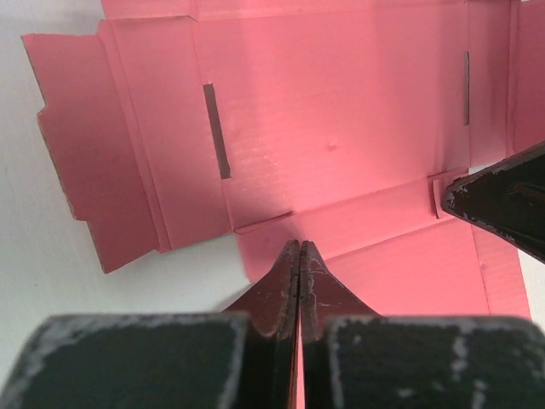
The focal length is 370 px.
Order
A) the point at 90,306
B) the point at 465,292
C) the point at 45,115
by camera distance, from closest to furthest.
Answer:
the point at 45,115, the point at 90,306, the point at 465,292

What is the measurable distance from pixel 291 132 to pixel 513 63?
0.386 ft

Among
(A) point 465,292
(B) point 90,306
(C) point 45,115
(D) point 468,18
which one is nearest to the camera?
(C) point 45,115

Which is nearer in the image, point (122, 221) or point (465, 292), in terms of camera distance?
point (122, 221)

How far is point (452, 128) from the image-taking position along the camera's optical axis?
0.17 meters

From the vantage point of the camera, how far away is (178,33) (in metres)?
0.13

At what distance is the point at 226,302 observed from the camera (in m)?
0.15

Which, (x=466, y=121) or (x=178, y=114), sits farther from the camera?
(x=466, y=121)

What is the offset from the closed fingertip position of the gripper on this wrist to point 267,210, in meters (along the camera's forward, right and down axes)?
(0.001, -0.013, -0.016)

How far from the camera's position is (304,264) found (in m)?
0.12

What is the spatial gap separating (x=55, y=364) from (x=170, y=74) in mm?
113

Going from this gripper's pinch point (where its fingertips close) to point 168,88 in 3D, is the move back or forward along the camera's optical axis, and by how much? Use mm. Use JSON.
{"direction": "back", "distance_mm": 20}

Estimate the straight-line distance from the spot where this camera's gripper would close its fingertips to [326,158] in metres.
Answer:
0.04

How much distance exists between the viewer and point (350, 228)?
0.16 meters

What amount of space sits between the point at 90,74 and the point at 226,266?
82 mm

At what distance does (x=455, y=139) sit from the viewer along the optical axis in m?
0.17

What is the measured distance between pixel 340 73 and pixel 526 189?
8.7 centimetres

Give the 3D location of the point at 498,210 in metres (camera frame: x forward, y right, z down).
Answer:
(0.147, 0.096, 0.002)

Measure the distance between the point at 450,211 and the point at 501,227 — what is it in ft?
0.08

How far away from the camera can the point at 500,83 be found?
17.1 centimetres

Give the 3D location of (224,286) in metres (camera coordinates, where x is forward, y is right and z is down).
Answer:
(0.150, -0.019, 0.033)

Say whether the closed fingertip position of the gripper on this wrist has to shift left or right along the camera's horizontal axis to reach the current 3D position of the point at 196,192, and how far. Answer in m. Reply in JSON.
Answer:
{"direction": "left", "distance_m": 0.040}

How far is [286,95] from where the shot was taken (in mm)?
144

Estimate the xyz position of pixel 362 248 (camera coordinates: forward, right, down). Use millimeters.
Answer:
(164, 41, 20)

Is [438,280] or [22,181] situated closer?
[22,181]

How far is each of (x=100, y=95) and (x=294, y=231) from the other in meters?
0.09

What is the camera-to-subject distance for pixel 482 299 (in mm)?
186
